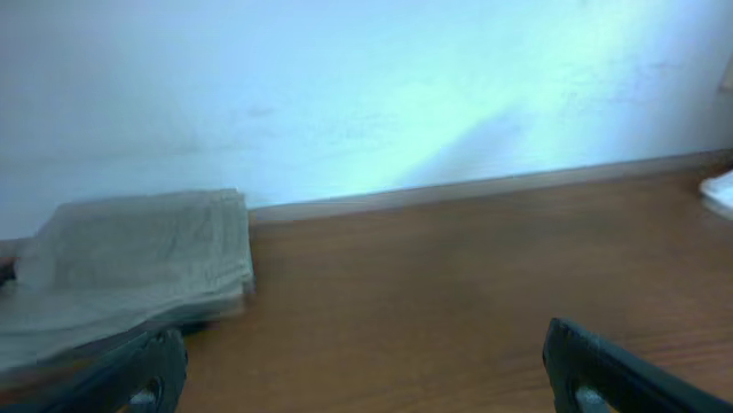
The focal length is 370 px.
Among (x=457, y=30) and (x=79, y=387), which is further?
(x=457, y=30)

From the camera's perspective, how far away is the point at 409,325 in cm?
44.2

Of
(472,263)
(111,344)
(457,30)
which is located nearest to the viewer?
(111,344)

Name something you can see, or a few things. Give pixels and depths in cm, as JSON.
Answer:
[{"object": "white wall", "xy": [367, 93], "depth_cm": 60.1}]

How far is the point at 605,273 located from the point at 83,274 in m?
0.68

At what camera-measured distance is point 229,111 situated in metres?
0.58

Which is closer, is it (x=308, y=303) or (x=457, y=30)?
(x=308, y=303)

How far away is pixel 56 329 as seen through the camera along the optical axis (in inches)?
16.02

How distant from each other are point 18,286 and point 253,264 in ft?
0.88

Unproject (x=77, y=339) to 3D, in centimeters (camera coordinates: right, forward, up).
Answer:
(-32.3, 40.8, -14.6)

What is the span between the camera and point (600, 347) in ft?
0.24

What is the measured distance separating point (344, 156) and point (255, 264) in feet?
0.78

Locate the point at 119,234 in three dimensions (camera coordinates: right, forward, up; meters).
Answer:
(-0.350, 0.519, -0.038)

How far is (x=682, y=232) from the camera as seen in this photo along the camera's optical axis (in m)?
0.57

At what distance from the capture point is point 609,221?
0.60 meters

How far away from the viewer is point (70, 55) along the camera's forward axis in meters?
0.50

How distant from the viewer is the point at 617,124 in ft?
2.37

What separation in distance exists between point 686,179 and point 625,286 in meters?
0.39
